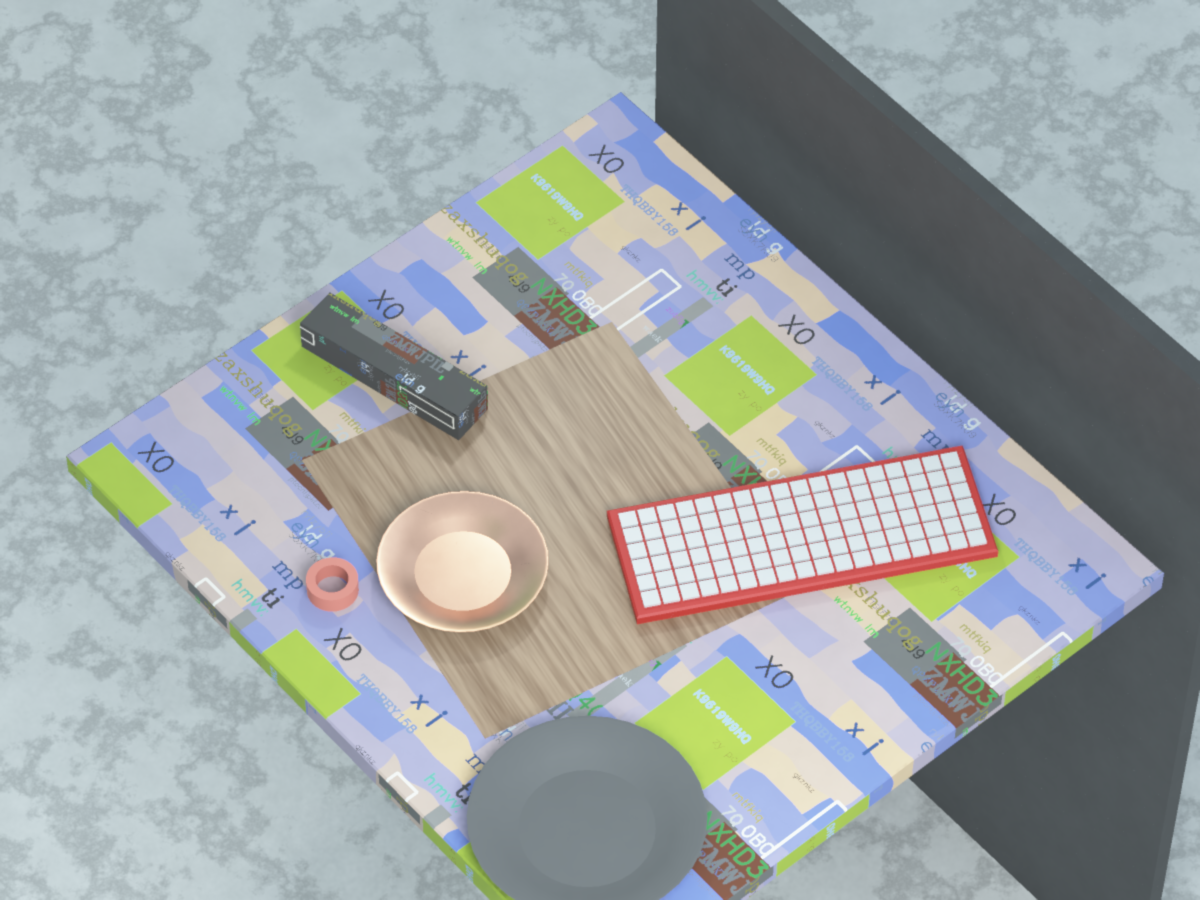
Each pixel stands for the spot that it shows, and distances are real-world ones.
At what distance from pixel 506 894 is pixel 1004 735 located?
0.99m

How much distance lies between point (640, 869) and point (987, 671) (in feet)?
1.31

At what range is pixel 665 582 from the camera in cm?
469.8

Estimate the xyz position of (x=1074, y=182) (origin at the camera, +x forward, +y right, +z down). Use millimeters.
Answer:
(6121, 592, -334)

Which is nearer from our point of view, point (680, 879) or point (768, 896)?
point (680, 879)

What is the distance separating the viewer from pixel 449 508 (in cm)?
475.2

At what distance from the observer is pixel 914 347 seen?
5.01 m

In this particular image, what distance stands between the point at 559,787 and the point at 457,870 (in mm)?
970

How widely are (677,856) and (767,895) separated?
100.3 cm

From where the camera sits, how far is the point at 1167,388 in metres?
4.65

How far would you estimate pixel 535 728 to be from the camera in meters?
4.59

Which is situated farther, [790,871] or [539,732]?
[790,871]

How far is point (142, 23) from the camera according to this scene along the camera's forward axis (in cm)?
627.2

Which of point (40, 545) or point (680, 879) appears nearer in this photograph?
point (680, 879)

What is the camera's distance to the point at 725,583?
469.8cm

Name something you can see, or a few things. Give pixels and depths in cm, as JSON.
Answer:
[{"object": "plate", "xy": [587, 813], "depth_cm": 456.0}]

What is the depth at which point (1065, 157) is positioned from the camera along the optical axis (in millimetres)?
6144

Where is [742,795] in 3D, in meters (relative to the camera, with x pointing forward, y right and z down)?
(4.576, 0.133, 0.323)
